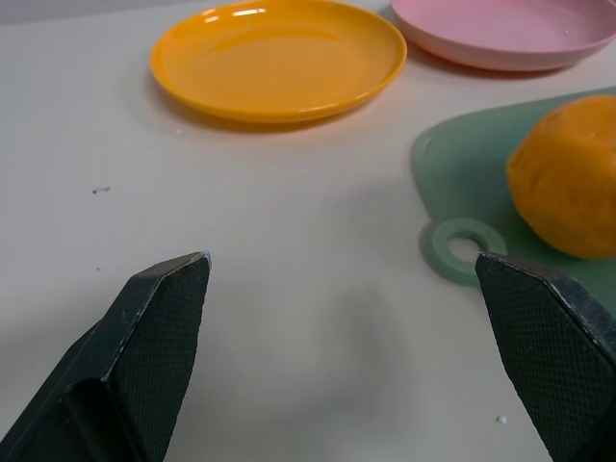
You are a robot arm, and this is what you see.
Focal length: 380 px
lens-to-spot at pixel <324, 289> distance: 0.170 m
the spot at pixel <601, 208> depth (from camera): 0.142 m
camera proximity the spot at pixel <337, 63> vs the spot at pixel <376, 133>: the spot at pixel <376, 133>
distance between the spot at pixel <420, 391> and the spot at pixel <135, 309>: 0.108 m
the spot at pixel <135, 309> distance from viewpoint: 0.066 m
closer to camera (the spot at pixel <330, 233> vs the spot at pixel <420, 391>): the spot at pixel <420, 391>
